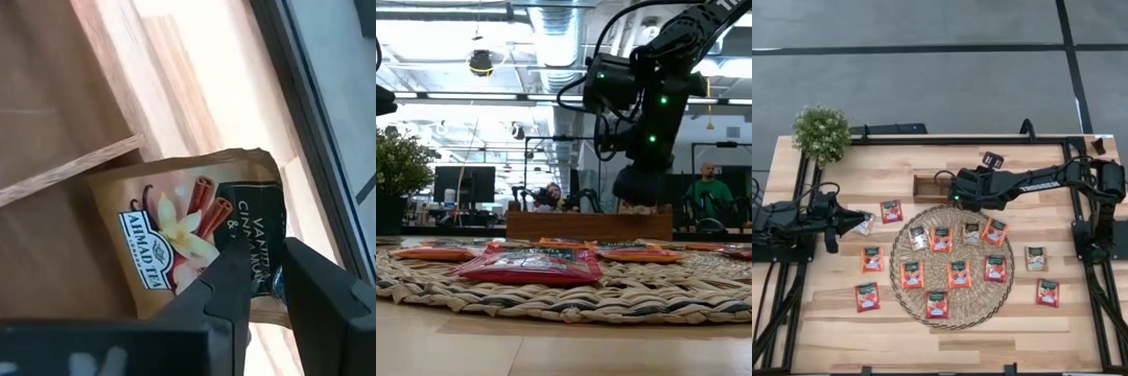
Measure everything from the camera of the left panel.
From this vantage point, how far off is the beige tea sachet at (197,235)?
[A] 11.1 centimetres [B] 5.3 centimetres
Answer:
A
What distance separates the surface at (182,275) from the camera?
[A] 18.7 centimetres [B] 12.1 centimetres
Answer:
B
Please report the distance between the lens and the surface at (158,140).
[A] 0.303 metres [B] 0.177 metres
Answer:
B
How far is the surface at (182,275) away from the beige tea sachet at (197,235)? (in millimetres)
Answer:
19 millimetres.
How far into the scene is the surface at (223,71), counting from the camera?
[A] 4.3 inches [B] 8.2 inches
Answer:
B
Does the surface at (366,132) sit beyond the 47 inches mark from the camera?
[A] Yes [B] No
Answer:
A
